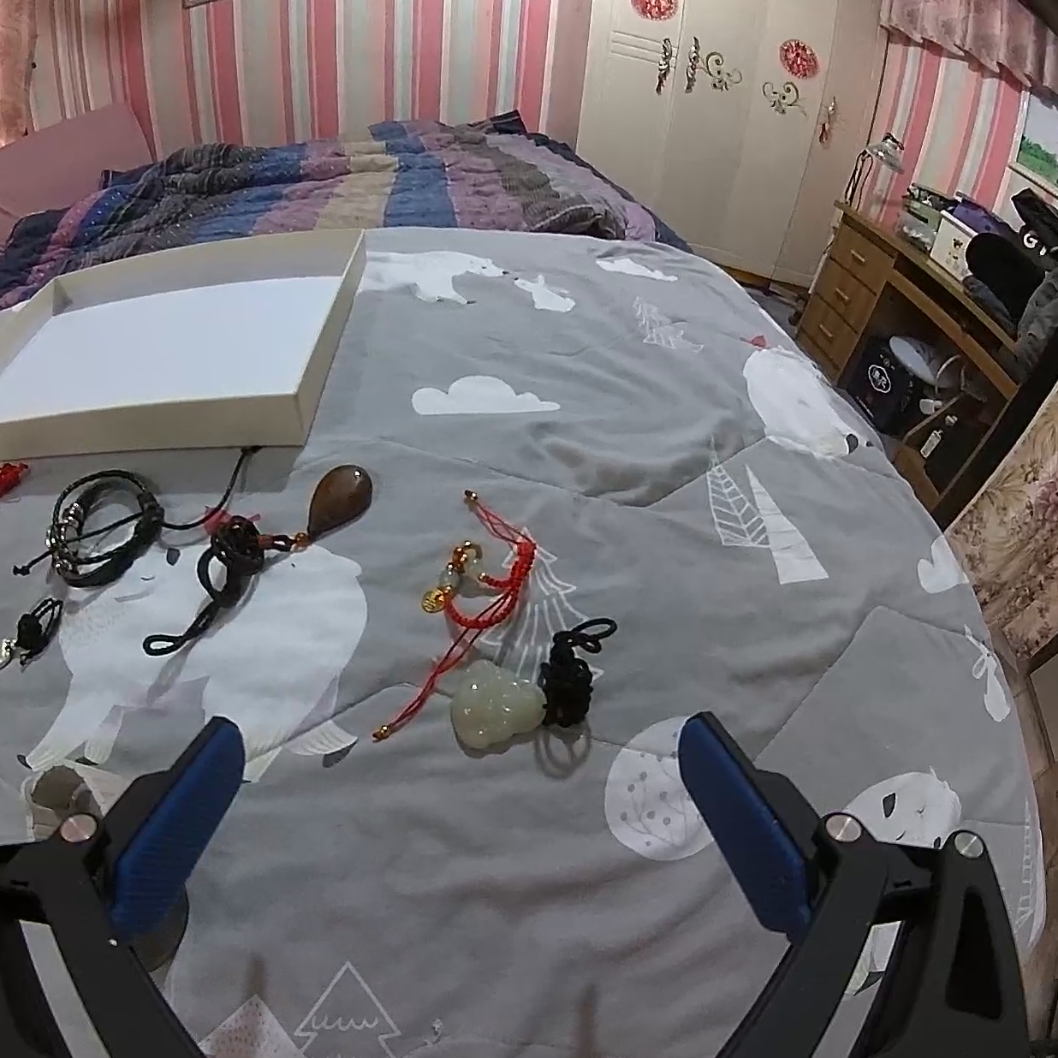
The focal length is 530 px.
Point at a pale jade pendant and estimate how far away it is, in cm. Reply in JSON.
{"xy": [496, 707], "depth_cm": 18.3}
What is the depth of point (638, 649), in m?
0.20
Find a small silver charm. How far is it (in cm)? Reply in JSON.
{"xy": [21, 643], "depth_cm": 17.5}
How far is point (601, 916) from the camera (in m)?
0.14
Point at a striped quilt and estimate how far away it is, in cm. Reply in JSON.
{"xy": [372, 181], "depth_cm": 122.3}
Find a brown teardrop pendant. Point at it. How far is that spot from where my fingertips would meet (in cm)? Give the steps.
Where the fingertips would meet: pixel (463, 707), depth: about 12.9 cm
Brown teardrop pendant: pixel (342, 497), depth: about 23.2 cm
Ahead = object depth - fingertip depth = 23.2 - 12.9 = 10.3 cm
Right of the fingertips: about -5.3 cm
Down from the fingertips: about -6.5 cm
Straight-line distance = sqrt(ahead^2 + right^2 + down^2) = sqrt(10.3^2 + (-5.3)^2 + (-6.5)^2) = 13.3 cm
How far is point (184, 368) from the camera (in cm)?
29.8
